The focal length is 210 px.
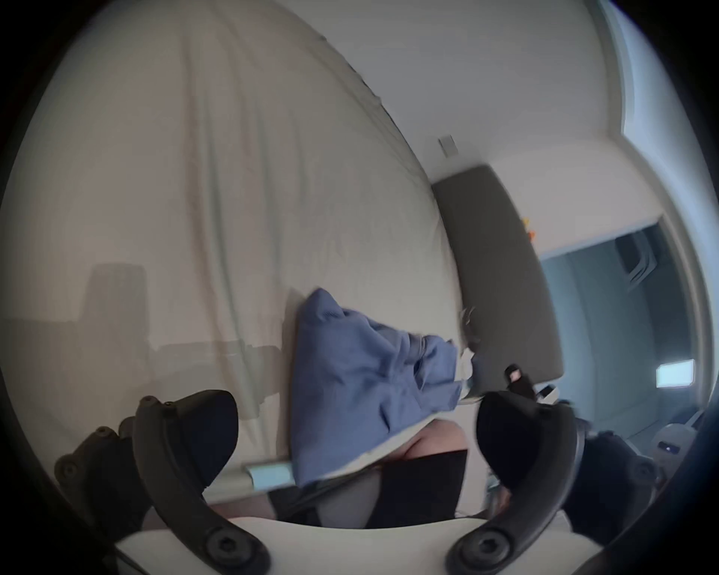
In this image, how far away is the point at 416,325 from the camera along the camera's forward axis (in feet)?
1.442

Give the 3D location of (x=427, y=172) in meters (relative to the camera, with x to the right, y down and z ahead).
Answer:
(0.512, -0.881, 1.414)

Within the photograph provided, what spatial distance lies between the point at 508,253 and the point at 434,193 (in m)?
0.735

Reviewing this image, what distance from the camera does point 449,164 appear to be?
132.6 centimetres

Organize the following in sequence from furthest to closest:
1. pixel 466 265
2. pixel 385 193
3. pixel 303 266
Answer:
pixel 466 265
pixel 385 193
pixel 303 266

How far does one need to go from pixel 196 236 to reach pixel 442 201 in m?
1.546

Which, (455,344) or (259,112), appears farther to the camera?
(455,344)

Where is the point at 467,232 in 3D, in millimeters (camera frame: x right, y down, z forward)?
(667, -349, 1187)

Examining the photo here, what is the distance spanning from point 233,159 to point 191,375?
0.632 ft

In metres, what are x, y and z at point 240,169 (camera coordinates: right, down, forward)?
(-0.117, -0.117, 0.167)

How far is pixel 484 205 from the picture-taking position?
116.4 cm

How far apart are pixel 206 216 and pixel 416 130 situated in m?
1.465

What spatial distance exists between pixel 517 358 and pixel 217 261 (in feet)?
3.758

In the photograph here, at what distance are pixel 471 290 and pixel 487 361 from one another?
0.388 m

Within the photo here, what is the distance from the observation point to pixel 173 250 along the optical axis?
0.110 meters

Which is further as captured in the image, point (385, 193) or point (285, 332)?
point (385, 193)

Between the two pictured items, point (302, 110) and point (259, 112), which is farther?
point (302, 110)

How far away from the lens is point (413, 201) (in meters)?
0.716

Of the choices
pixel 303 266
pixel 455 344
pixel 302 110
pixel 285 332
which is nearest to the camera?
pixel 285 332

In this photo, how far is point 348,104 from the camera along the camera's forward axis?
0.472 m

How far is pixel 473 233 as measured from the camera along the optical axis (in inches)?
45.53

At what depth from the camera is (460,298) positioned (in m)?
1.072

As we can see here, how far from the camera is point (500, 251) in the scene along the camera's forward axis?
40.14 inches
